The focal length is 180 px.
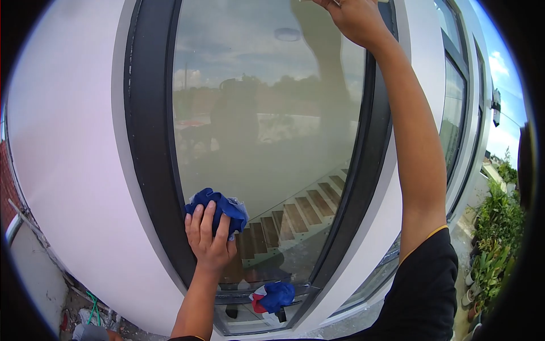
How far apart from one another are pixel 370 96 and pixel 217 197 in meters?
0.33

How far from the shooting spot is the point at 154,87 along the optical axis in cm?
19.3

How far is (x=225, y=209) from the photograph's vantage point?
0.901 ft

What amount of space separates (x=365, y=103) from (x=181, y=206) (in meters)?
0.39

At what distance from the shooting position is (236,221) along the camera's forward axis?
11.90 inches

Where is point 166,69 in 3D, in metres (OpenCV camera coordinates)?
(-0.140, -0.139, 0.191)

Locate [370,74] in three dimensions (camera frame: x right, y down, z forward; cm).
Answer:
(19.4, -17.1, 24.8)

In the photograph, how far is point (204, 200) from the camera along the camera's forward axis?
292mm

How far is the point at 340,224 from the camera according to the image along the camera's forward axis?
1.228ft

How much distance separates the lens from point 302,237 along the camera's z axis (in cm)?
293.5

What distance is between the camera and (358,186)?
33.1cm

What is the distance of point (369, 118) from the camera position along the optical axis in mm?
276

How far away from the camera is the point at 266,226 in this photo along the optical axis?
347.1 cm

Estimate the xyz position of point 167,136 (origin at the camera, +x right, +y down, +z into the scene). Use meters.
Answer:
(-0.147, -0.046, 0.230)

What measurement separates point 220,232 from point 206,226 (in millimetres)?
26

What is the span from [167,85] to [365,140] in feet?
1.16
